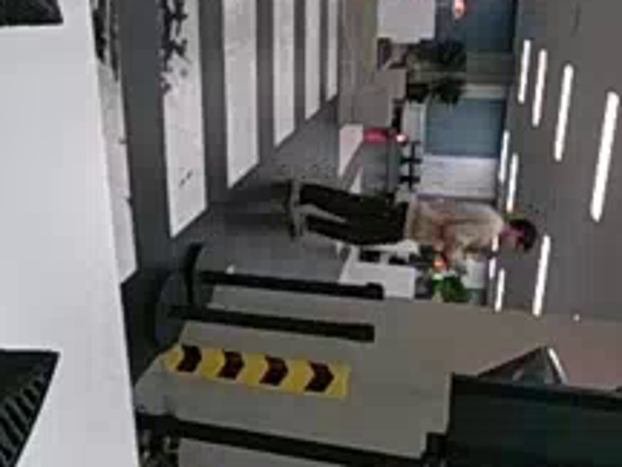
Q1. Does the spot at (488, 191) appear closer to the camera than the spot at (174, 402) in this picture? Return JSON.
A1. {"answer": false}

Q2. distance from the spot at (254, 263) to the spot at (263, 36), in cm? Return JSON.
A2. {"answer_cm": 143}

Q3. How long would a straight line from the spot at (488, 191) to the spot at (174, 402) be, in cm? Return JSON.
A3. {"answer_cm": 1267}

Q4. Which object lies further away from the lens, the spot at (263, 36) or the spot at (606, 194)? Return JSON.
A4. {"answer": "spot at (606, 194)"}

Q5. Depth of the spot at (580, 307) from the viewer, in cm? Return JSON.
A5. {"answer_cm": 681}

